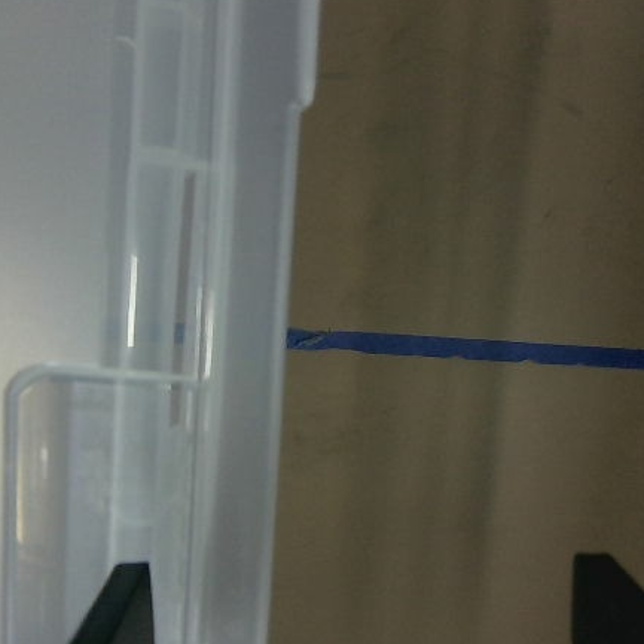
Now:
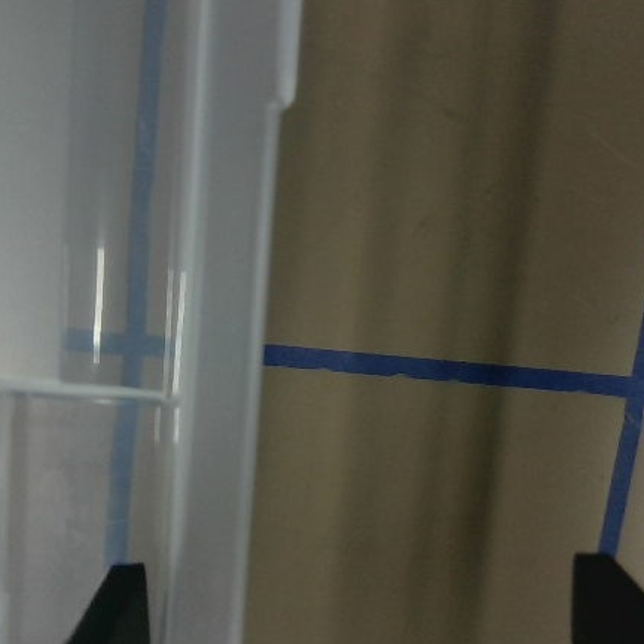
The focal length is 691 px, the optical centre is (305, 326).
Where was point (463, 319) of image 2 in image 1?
[587, 305]
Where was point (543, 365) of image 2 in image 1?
out of view
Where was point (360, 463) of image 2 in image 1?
[491, 448]
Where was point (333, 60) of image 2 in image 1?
[462, 63]
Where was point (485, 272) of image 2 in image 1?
[608, 260]
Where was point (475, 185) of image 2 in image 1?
[596, 176]
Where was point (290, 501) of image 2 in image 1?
[424, 488]
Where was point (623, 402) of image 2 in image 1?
out of view
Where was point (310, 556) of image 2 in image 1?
[443, 542]
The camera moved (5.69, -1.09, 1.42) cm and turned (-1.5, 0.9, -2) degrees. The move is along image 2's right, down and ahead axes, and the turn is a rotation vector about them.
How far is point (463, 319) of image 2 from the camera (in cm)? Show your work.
Match in image 1: (587, 305)
Lens distortion: small
Corrected for the turn = (587, 305) rotated by (1.5, -0.9, 2) degrees = (576, 297)
Parallax in x = 576 - 463 = 113 px
Pixels from centre = 576 - 305 = 271 px
Depth = (focal length × move right - pixels from centre × move ahead) / parallax = (691 × 5.69 - 271 × 1.42) / 113 = (3931.79 - 384.82) / 113 = 3546.97 / 113 = 31.4 cm
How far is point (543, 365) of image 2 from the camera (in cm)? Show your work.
Match in image 1: out of view, so can't triangulate
Depth ≈ 32.1 cm
